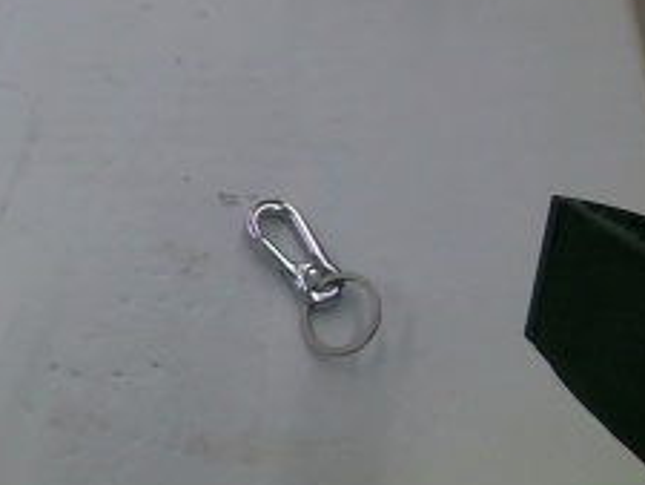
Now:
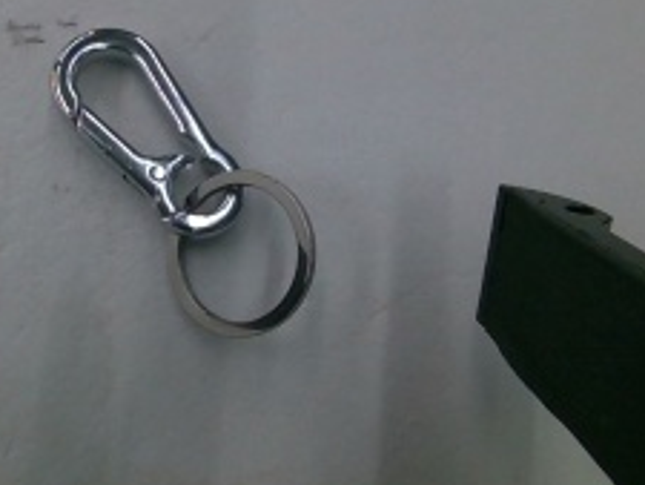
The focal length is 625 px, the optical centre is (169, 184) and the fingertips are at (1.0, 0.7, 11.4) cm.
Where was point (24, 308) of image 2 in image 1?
[219, 338]
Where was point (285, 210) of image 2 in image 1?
[367, 292]
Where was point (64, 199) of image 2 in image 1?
[245, 283]
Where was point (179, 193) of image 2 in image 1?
[309, 283]
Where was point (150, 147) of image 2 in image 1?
[295, 258]
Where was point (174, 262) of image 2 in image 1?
[304, 318]
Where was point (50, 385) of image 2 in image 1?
[230, 379]
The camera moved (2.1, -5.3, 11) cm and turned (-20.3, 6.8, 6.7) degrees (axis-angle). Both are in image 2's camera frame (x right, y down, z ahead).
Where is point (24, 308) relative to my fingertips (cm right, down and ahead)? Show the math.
Match in image 1: (219, 338)
Lens distortion: small
Corrected for the turn = (219, 338) rotated by (20.3, -6.8, -6.7) degrees = (148, 111)
Shift in y = 111 − 308 = -197 px
Pixels from centre = 111 − 184 = -73 px
Depth = (focal length × move down − pixels from centre × move ahead) / shift = (625 × (-5.3) − (-73) × 11) / (-197) = (-3312.5 − (-803)) / (-197) = -2509.5 / (-197) = 12.7 cm
Right of the camera = (x − centre x) × depth / focal length = (24 − 169) × 12.7 / 625 = -2.9 cm
Down from the camera = (y − centre y) × depth / focal length = (308 − 184) × 12.7 / 625 = 2.5 cm
From the fingertips = (right, down, depth) − fingertips = (-2.9, 2.5, 12.7) − (1.0, 0.7, 11.4) = (-3.9, 1.8, 1.3) cm
Between the fingers? no
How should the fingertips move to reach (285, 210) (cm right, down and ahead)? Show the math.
Match in image 1: (367, 292)
Lens distortion: small
Corrected for the turn = (367, 292) rotated by (20.3, -6.8, -6.7) degrees = (287, 49)
Shift in y = 49 − 210 = -161 px
Pixels from centre = 49 − 184 = -135 px
Depth = (focal length × move down − pixels from centre × move ahead) / shift = (625 × (-5.3) − (-135) × 11) / (-161) = (-3312.5 − (-1485)) / (-161) = -1827.5 / (-161) = 11.4 cm
Right of the camera = (x − centre x) × depth / focal length = (285 − 169) × 11.4 / 625 = 2.1 cm
Down from the camera = (y − centre y) × depth / focal length = (210 − 184) × 11.4 / 625 = 0.5 cm
From the fingertips = (right, down, depth) − fingertips = (2.1, 0.5, 11.4) − (1.0, 0.7, 11.4) = (1.1, -0.2, 0.0) cm
Between the fingers? yes
